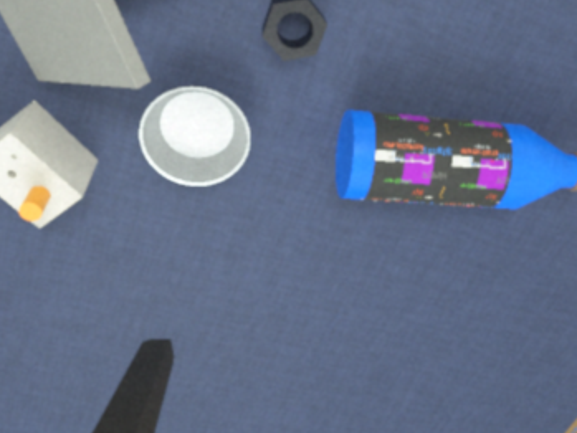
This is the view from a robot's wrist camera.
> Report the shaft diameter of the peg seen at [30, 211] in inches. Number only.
0.6
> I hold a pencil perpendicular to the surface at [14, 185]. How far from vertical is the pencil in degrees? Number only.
1
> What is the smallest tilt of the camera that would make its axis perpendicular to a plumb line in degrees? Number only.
57
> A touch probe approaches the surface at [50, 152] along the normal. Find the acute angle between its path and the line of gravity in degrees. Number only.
90
